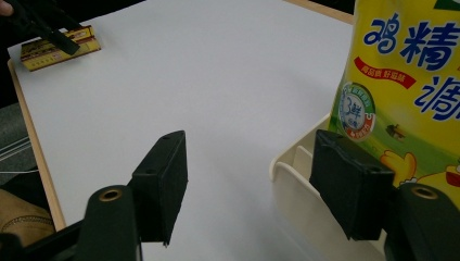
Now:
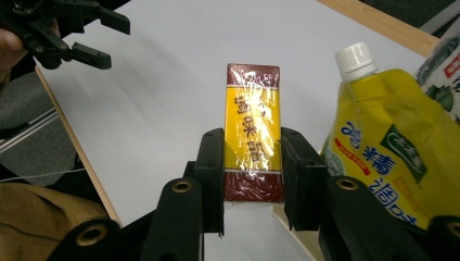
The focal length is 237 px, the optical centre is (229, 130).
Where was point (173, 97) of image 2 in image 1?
[155, 82]
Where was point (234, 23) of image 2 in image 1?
[227, 24]
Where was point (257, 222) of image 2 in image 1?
[250, 213]
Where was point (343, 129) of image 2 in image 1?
[367, 38]
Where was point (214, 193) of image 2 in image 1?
on the gripper
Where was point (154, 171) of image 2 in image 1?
[120, 154]
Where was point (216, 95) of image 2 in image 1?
[204, 81]
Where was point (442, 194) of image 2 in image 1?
out of view
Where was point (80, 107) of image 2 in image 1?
[47, 91]
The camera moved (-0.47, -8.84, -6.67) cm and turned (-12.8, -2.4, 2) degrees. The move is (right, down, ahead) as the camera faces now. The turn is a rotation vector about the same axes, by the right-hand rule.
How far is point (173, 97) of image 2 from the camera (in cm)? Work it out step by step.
Match in image 1: (155, 82)
Lens distortion: small
With the camera's turn undone = (155, 82) rotated by (12.8, 2.4, -2) degrees = (158, 27)
Parallax in y = 27 - 97 = -70 px
Pixels from centre = 27 - 130 = -103 px
Depth = (focal length * move down - pixels from centre * move ahead) / parallax = (237 * (-8.84) - (-103) * (-6.67)) / (-70) = (-2095.08 - 687.01) / (-70) = -2782.09 / (-70) = 39.7 cm
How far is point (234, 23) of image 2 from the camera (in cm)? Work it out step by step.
Match in image 1: (227, 24)
Lens distortion: small
With the camera's turn undone = (227, 24) rotated by (12.8, 2.4, -2) degrees = (232, -48)
Parallax in y = -48 - 23 = -71 px
Pixels from centre = -48 - 130 = -178 px
Depth = (focal length * move down - pixels from centre * move ahead) / parallax = (237 * (-8.84) - (-178) * (-6.67)) / (-71) = (-2095.08 - 1187.26) / (-71) = -3282.34 / (-71) = 46.2 cm
